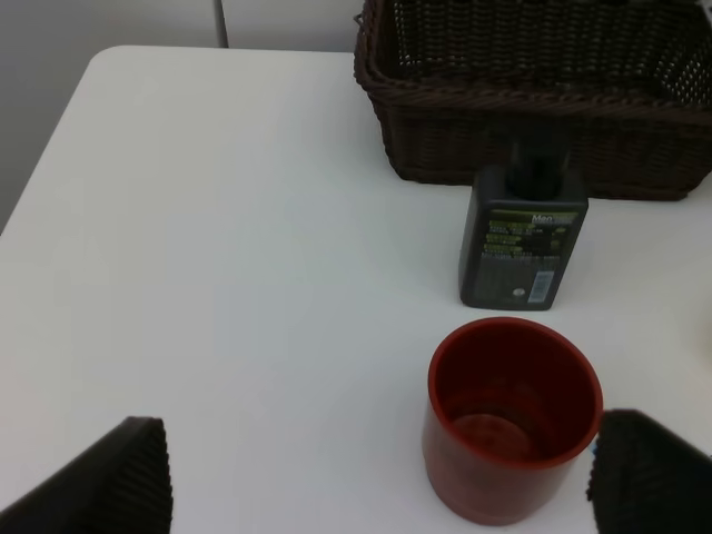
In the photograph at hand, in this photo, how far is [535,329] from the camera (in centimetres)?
34.3

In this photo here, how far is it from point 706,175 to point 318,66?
34.3 centimetres

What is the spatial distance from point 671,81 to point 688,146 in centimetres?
15.4

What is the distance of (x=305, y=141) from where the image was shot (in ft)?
1.856

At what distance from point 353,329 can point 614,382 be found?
16.4 centimetres

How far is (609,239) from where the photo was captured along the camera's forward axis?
49.7cm

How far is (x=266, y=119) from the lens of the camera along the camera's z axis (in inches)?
22.97

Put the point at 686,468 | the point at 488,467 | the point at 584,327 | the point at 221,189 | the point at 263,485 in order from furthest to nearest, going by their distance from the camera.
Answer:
the point at 221,189, the point at 584,327, the point at 263,485, the point at 488,467, the point at 686,468

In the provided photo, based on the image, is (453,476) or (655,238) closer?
(453,476)

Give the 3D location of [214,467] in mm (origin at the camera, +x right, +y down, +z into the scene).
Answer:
(-79, 115, 381)

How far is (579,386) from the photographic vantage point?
332 mm

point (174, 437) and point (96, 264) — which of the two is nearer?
point (174, 437)

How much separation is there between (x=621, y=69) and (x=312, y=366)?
398 millimetres

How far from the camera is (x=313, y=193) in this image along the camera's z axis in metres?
0.524

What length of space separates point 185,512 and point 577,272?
11.76 inches

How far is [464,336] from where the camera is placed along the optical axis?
1.119 ft

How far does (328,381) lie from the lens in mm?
416

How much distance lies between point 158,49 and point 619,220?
44.7cm

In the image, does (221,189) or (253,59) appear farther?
(253,59)

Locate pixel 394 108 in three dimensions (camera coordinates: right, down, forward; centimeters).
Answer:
(2.7, -10.5, 45.8)

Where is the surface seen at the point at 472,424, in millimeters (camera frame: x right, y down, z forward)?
(68, 93, 392)

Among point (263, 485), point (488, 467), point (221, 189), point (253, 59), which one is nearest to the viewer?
point (488, 467)

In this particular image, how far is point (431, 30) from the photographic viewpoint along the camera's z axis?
0.604m
